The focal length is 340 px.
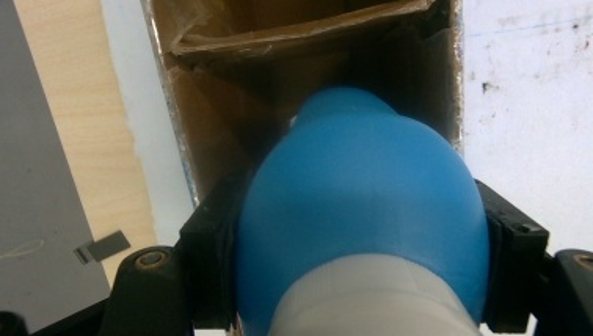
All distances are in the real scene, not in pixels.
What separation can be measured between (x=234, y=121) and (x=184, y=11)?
60 millimetres

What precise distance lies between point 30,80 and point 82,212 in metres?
0.41

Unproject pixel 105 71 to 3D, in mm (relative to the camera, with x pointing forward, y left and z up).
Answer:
(310, 170, 86)

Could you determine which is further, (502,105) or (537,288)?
(502,105)

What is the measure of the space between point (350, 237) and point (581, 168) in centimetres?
31.2

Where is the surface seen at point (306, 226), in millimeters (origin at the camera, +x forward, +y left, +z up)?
(70, -2, -12)

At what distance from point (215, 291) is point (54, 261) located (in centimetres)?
135.0

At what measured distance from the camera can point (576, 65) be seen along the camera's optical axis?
0.843 feet

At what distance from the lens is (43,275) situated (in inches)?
45.66

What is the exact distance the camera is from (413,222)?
69 mm

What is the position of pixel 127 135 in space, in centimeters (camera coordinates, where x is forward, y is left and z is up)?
(32.4, 15.7, 3.0)

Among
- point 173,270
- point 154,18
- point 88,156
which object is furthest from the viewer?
point 88,156

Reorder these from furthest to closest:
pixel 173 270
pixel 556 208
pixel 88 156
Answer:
pixel 88 156 > pixel 556 208 > pixel 173 270

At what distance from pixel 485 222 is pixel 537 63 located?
0.822 ft

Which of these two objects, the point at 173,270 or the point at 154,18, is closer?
the point at 173,270

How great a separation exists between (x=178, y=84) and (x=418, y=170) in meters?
0.10

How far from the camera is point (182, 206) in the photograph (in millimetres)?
330

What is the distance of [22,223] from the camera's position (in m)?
1.12

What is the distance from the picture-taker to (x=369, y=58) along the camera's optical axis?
0.27m

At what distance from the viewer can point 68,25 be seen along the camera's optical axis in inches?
12.02

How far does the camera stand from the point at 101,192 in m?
0.35

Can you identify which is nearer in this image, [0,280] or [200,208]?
[200,208]

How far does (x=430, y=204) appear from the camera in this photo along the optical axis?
7.1 centimetres
